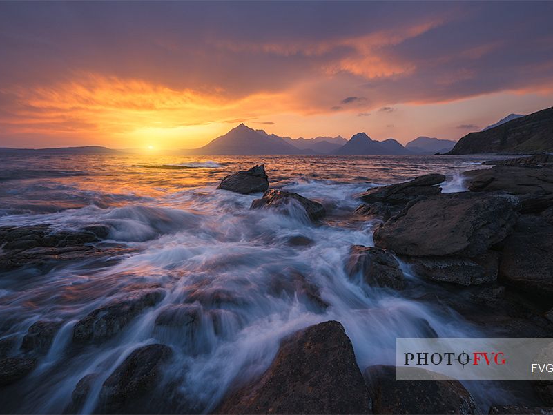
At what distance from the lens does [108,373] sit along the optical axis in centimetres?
332

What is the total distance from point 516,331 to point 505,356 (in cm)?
55

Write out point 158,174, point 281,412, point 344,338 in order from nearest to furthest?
point 281,412 < point 344,338 < point 158,174

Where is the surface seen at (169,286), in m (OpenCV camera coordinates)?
(-2.25, 1.66, 5.16)

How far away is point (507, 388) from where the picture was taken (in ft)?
9.83

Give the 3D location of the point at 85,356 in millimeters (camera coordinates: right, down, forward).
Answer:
(-2790, 2191, 3631)

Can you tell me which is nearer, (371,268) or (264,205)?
(371,268)

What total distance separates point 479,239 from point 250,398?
5406 mm

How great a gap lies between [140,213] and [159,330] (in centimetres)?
744

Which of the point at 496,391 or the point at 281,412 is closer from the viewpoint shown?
the point at 281,412

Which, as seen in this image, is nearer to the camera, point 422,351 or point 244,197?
point 422,351

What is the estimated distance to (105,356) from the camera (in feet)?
11.8

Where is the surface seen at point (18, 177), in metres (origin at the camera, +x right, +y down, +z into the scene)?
(-25.84, -3.04, 25.09)

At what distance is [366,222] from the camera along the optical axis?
9455 mm

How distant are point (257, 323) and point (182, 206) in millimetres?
10881

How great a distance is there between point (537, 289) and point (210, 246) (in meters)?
7.71

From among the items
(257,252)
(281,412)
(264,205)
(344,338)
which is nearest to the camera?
(281,412)

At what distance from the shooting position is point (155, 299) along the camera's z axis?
4624 mm

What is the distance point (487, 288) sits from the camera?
4537 mm

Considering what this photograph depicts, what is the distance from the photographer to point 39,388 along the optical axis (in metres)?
3.23

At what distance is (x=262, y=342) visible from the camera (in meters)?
3.85

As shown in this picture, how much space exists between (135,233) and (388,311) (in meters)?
8.30

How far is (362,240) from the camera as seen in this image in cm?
763
